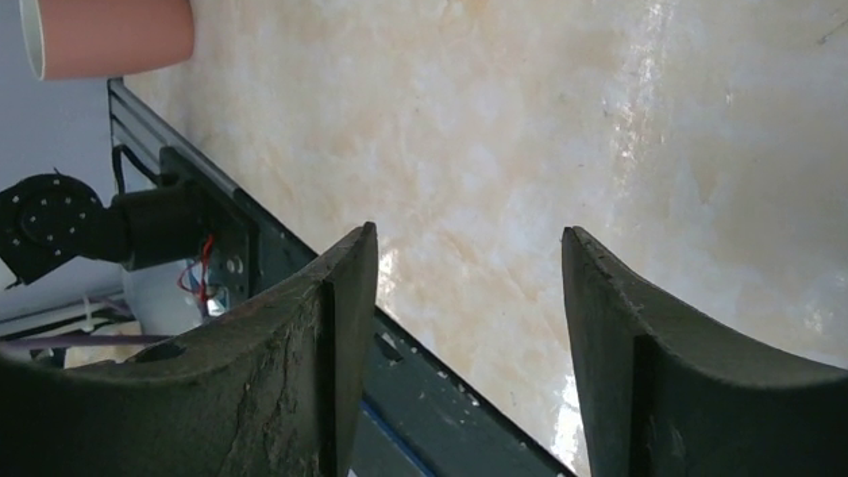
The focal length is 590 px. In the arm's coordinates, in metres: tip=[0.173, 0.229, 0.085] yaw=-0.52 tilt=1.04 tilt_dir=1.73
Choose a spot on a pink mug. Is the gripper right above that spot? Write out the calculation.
Pink mug: pixel (108, 24)
Spot straight below the gripper: (630, 197)
Offset right in the picture ≈ -0.389 m
Offset up in the picture ≈ 0.078 m
Picture right, in the arm's axes = (cos(yaw), sin(yaw)) = (cos(-0.52), sin(-0.52)) = (0.868, -0.497)
Picture up, in the arm's axes = (-sin(yaw), cos(yaw)) = (0.497, 0.868)
Move = offset right × picture right + offset up × picture up = -0.389 × (0.868, -0.497) + 0.078 × (0.497, 0.868) = (-0.299, 0.261) m
New position = tip + move = (0.173, 0.229) + (-0.299, 0.261) = (-0.126, 0.490) m
Distance to move = √((-0.299)² + 0.261²) = 0.397 m
Lined up (within 0.02 m)? 0.397 ≥ 0.02, so no
